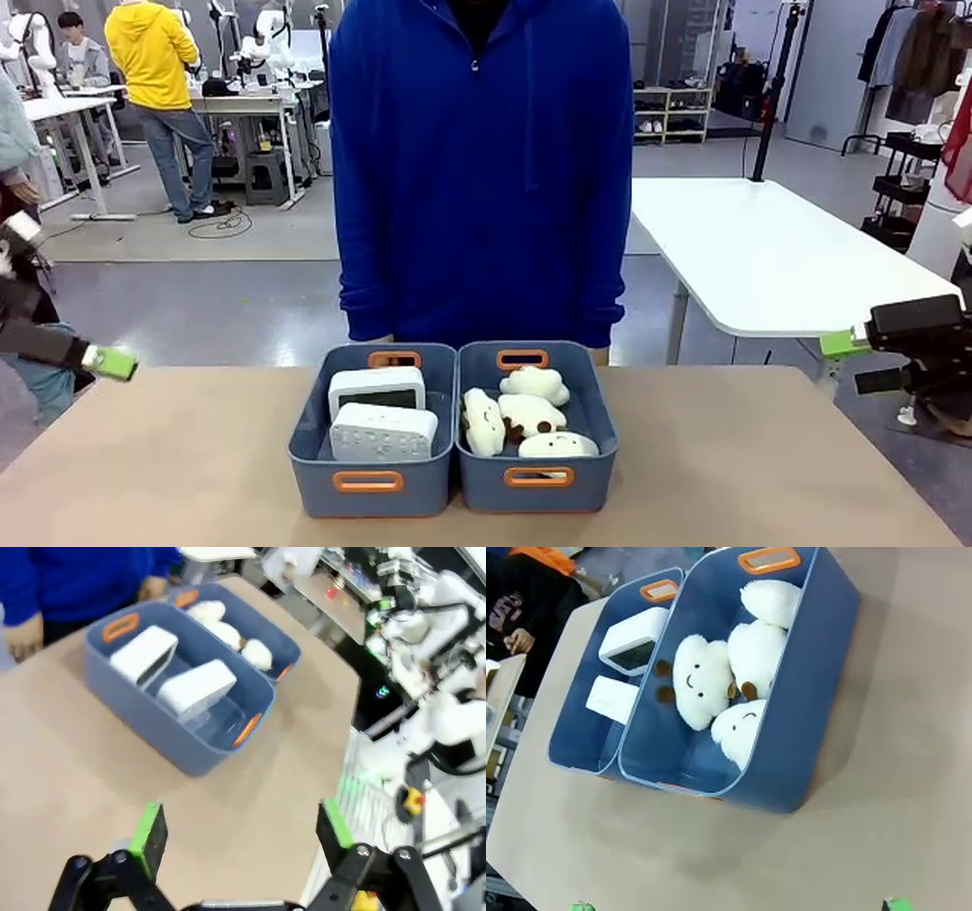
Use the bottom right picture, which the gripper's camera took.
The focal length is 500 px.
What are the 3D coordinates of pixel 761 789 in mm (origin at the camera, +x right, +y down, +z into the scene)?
(27, 50, 411)

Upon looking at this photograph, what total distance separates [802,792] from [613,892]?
0.308 meters

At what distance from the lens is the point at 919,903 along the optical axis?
0.344m

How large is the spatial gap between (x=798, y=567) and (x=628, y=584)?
0.288 metres

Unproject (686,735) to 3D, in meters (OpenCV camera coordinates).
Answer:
(-0.051, 0.008, 0.583)

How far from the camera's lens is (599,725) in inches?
28.55

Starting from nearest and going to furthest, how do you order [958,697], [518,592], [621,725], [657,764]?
[958,697], [657,764], [621,725], [518,592]

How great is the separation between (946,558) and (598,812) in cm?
56.2

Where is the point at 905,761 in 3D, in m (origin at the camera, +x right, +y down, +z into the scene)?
(0.148, 0.025, 0.401)

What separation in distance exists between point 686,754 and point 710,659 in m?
0.118

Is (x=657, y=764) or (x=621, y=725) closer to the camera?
(x=657, y=764)

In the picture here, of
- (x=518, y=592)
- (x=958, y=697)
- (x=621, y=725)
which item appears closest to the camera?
(x=958, y=697)

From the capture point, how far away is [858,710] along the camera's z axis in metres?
0.455

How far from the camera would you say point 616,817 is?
2.156ft

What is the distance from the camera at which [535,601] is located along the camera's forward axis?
2.305m

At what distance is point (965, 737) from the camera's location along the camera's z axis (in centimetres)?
37.1

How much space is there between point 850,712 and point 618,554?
3.422 m

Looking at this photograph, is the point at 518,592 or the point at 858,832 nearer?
the point at 858,832

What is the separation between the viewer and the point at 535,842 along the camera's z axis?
0.805m

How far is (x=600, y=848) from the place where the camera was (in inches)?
26.00

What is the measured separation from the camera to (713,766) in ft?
1.809

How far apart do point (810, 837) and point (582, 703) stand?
0.416 m

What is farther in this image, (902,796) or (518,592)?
(518,592)
